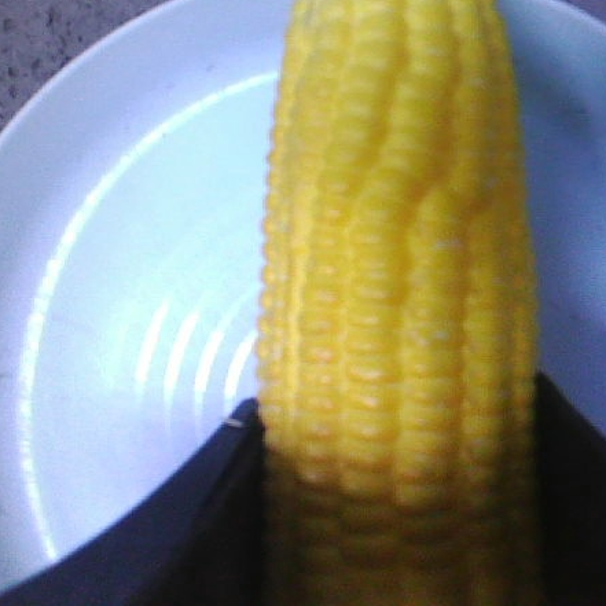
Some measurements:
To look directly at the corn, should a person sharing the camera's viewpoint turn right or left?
right
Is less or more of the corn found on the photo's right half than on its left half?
more
